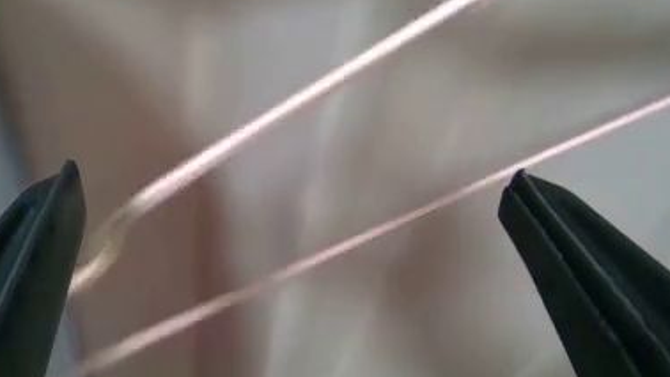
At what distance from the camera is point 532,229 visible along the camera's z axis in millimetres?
145

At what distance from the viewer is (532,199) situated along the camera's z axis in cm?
14.8

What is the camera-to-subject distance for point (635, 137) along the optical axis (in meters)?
0.40

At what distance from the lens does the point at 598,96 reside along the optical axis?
37.5 cm

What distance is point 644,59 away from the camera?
0.35m

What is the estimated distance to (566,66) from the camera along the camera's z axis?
0.36 meters
